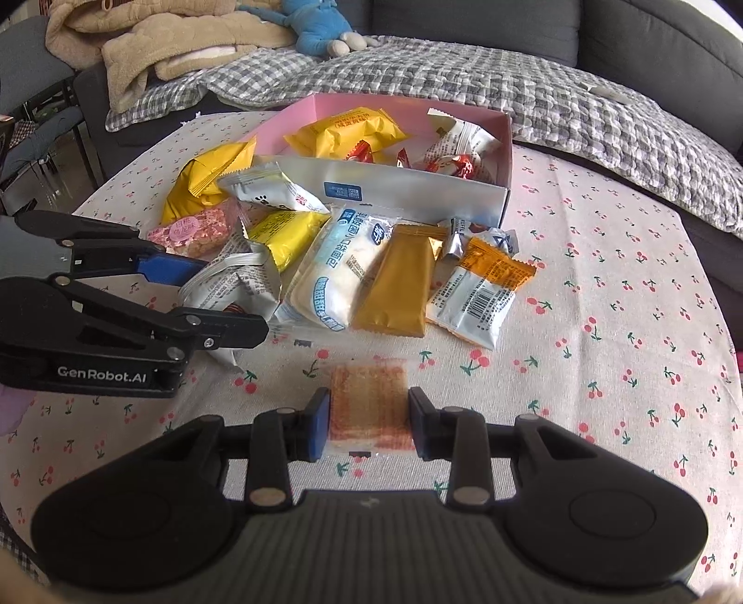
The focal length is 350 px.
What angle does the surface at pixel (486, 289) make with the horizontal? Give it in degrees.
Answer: About 3 deg.
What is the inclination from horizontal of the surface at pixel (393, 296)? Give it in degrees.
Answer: About 1 deg.
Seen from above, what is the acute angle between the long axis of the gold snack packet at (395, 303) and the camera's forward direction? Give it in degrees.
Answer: About 18 deg.
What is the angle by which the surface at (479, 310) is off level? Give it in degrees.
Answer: About 31 deg.
